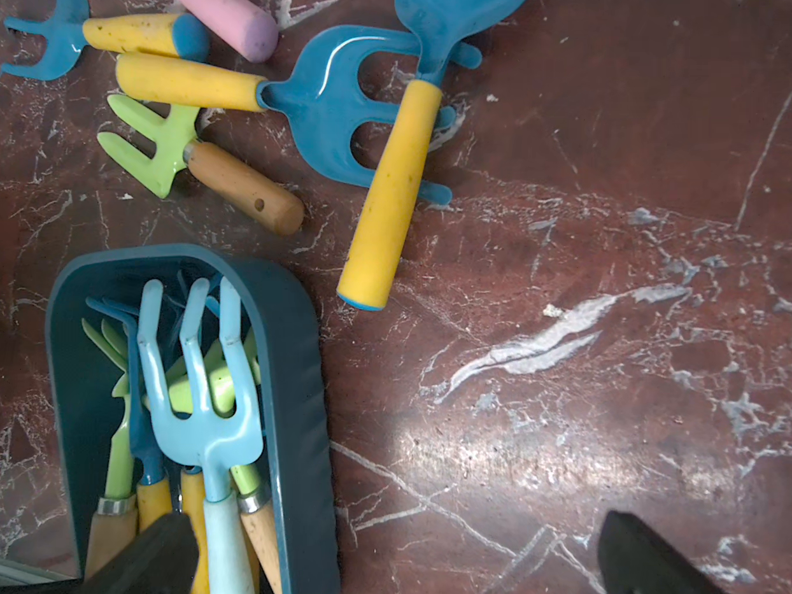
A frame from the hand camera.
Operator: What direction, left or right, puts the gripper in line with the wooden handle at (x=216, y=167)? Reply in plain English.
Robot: Horizontally, the wooden handle at (x=216, y=167) is offset from the gripper to the left.
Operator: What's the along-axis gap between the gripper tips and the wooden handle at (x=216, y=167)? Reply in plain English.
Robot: Depth-wise, along the approach, the wooden handle at (x=216, y=167) lies in front of the fingers by 19.2 cm.
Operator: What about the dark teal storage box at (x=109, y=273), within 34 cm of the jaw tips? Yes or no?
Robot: Yes
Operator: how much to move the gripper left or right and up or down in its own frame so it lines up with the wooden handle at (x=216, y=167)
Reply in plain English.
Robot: To center the wooden handle at (x=216, y=167) on the tool axis, the gripper moves 10.6 cm to the left and 3.5 cm up.
